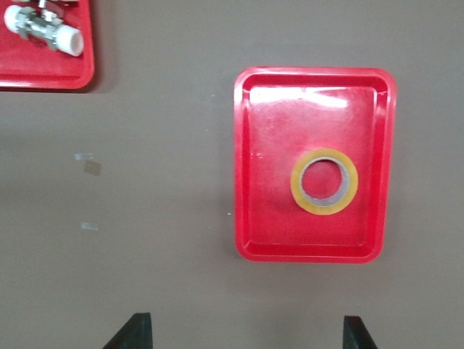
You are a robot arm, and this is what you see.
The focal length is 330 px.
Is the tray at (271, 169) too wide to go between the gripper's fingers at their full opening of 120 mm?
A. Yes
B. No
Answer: A.
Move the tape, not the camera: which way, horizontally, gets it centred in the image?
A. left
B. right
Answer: A.
